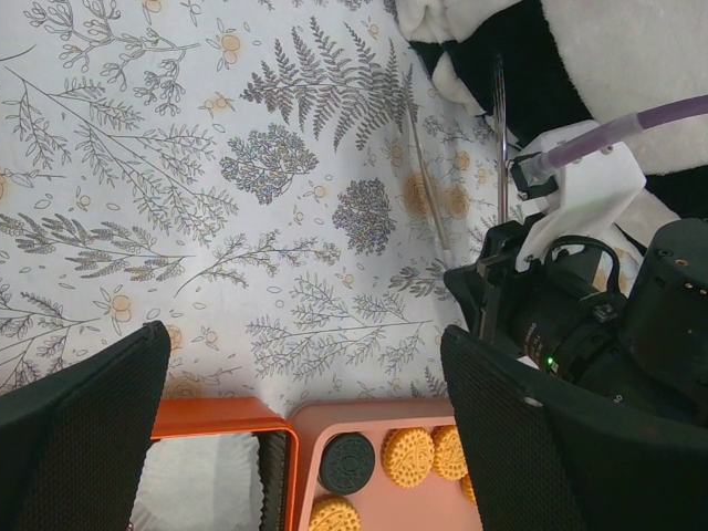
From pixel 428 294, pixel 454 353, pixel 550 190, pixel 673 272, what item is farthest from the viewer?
pixel 428 294

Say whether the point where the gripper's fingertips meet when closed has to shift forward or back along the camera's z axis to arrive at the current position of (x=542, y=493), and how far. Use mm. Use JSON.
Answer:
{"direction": "back", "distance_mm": 61}

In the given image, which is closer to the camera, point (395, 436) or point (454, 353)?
point (454, 353)

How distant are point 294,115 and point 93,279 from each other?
183 mm

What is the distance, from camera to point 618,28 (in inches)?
11.31

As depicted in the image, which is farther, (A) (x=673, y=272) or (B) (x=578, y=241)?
(B) (x=578, y=241)

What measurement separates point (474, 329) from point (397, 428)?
0.347 ft

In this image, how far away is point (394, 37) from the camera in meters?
0.400

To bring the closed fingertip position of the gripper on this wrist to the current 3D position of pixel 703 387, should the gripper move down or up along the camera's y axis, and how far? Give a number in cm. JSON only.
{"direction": "down", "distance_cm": 3.0}

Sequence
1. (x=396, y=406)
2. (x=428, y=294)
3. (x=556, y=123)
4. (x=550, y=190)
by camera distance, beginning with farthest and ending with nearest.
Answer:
1. (x=428, y=294)
2. (x=396, y=406)
3. (x=556, y=123)
4. (x=550, y=190)

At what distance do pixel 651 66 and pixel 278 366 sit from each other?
30.4cm

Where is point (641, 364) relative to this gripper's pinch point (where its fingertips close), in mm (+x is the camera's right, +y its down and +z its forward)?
(143, 24, 75)

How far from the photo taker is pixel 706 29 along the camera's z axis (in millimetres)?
271

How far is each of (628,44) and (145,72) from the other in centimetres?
29.4

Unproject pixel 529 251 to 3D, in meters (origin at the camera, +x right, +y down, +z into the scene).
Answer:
(0.098, -0.008, 0.277)

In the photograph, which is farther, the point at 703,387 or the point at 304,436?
the point at 304,436

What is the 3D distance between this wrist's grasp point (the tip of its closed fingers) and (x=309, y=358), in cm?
22.1

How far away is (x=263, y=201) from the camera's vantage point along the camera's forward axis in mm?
341

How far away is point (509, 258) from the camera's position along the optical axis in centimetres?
28.3

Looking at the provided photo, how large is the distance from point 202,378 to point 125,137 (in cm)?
16.7

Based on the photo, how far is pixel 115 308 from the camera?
28.9 cm

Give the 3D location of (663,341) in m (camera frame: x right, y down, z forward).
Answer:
(0.129, 0.032, 0.209)

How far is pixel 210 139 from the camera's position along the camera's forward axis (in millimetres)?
320

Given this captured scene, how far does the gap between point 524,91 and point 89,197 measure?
0.998ft

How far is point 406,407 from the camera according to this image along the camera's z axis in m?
0.388

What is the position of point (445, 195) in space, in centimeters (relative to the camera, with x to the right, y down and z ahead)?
(8.0, -6.2, 43.1)

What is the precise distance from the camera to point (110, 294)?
0.942 feet
